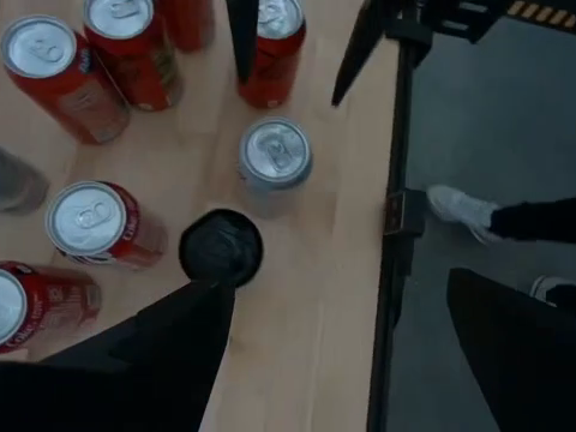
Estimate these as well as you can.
Prompt: After giving the photo a quarter turn to the right, is the gripper above or below the red-and-silver can @ (54, 67)? Return JSON.
Response: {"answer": "below"}

Prompt: If you stood behind the camera looking the way it points, which hand would be on the side of the red-and-silver can @ (54, 67): right or left? Return JSON.
Response: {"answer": "left"}

